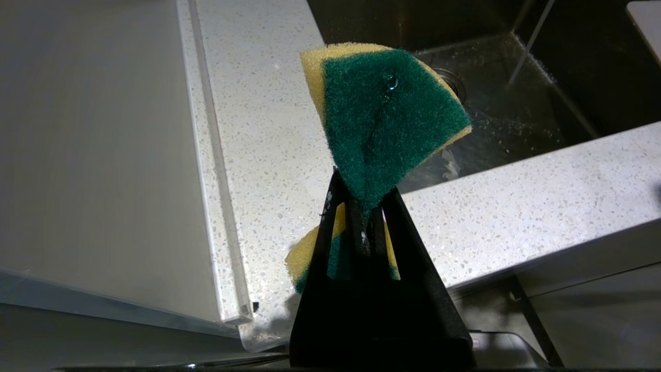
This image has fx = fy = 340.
how far apart the point at (580,202) and the point at (209,251)
(in millimeters) around 352 mm
When you look at this photo, can you tell me which of the two, the point at (588,284) or the point at (298,190), is positioned farther away from the camera that took it? the point at (588,284)
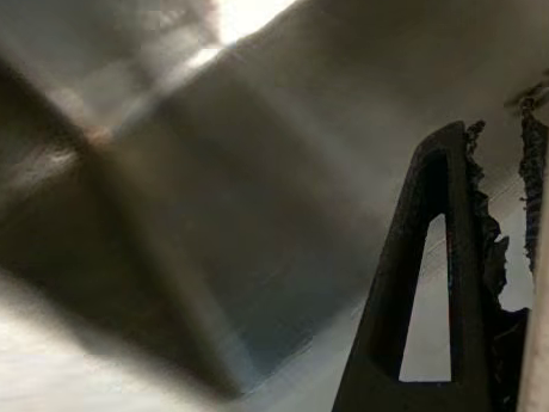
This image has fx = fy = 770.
how far apart the point at (115,297) and the point at (118,340)
(in millimeters) around 31 mm
When you look at this photo, can you tell me which of the two, the point at (115,297) or the point at (247,350), is positioned farther away from the camera that took it? the point at (247,350)
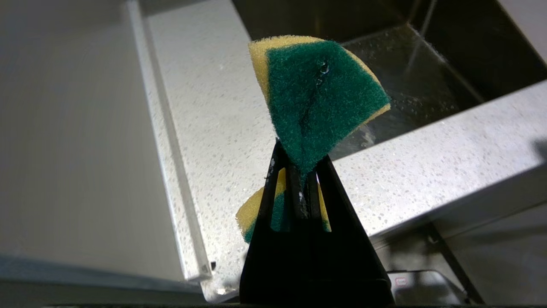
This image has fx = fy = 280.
how far apart the point at (360,203) and the point at (449,148)
(in millimeters) around 137 mm
When you look at this photo, can you tell me which of the two, the point at (360,203) or the point at (249,101), is positioned farther away from the camera that took it? the point at (249,101)
